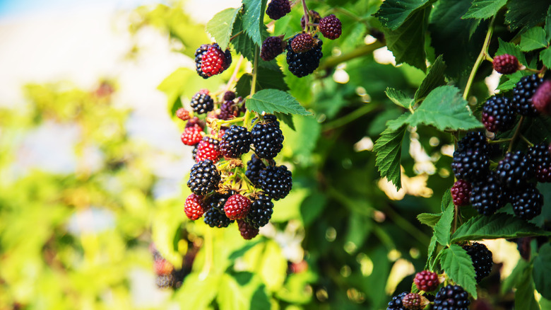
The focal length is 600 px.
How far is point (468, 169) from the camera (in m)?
0.34
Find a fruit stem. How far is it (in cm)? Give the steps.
Pixel: (480, 59)
Edges: (463, 98), (494, 16)
Size in pixels = √((494 − 463)² + (98 − 16)²) = 88 px
Physical size ≈ 5.5 cm
Distance from the camera = focal length × physical size ÷ size in pixels = 600 × 5.5 ÷ 88 = 37.5 cm
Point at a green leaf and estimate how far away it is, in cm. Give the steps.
Pixel: (443, 111)
Edges: (392, 123), (470, 111)
Size in pixels = √((470 − 392)² + (123 − 111)²) = 79 px
Physical size ≈ 4.4 cm
Distance from the camera = focal length × physical size ÷ size in pixels = 600 × 4.4 ÷ 79 = 33.4 cm
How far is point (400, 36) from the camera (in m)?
0.45
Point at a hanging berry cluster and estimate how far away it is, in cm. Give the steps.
Pixel: (227, 166)
Edges: (205, 90), (249, 238)
Size in pixels = √((249 − 205)² + (238 − 90)²) = 154 px
Physical size ≈ 10.3 cm
Distance from the camera = focal length × physical size ÷ size in pixels = 600 × 10.3 ÷ 154 = 40.1 cm
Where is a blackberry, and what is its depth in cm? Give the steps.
Pixel: (487, 195)
Edges: (485, 214), (490, 172)
Size in pixels = √((490 − 485)² + (214 − 172)²) = 42 px
Physical size ≈ 2.4 cm
Distance from the camera = focal length × physical size ÷ size in pixels = 600 × 2.4 ÷ 42 = 34.3 cm
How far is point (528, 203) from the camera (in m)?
0.34
